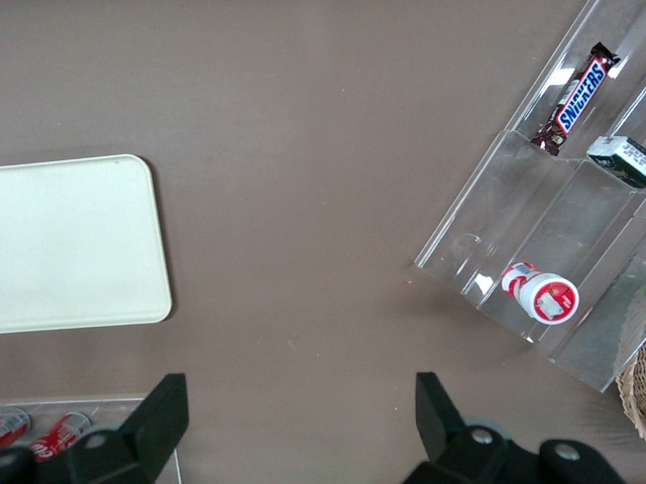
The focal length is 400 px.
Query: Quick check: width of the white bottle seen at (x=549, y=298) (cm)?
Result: about 4.5 centimeters
